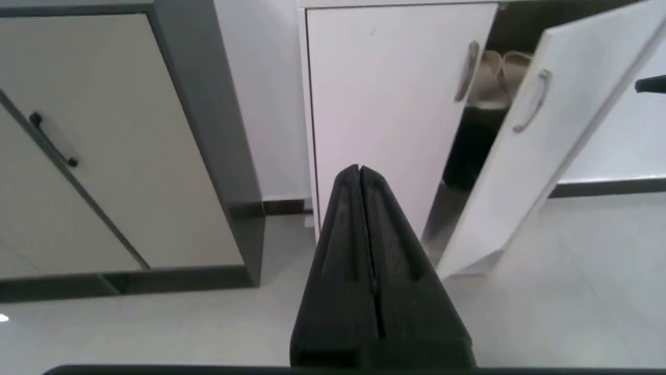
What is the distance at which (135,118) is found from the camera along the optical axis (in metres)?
0.54

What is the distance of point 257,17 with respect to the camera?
2.376 ft

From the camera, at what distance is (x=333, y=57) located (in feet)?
1.60

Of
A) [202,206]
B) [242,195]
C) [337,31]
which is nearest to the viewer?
[337,31]

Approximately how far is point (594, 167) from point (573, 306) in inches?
20.09

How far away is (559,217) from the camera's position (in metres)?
1.21

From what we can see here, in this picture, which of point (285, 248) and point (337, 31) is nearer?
point (337, 31)

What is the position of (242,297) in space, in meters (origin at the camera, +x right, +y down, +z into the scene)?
(-0.267, 0.318, 1.033)

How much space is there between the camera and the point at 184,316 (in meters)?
1.00

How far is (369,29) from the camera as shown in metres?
0.46

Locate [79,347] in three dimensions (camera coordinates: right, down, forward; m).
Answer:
(-0.703, 0.433, 0.947)

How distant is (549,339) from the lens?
95.4 cm

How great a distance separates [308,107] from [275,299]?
2.230 feet

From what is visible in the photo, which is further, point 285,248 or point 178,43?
point 285,248

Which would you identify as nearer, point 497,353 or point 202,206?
point 202,206

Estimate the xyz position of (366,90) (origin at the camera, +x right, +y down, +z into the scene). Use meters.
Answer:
(0.056, -0.160, 0.535)

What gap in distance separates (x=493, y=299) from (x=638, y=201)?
738mm

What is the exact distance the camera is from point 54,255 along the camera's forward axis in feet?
2.75

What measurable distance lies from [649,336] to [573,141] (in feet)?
2.38

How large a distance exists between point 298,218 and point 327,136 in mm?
646

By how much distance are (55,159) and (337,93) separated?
512 millimetres

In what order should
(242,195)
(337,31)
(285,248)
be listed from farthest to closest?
1. (285,248)
2. (242,195)
3. (337,31)

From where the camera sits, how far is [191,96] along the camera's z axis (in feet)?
1.80
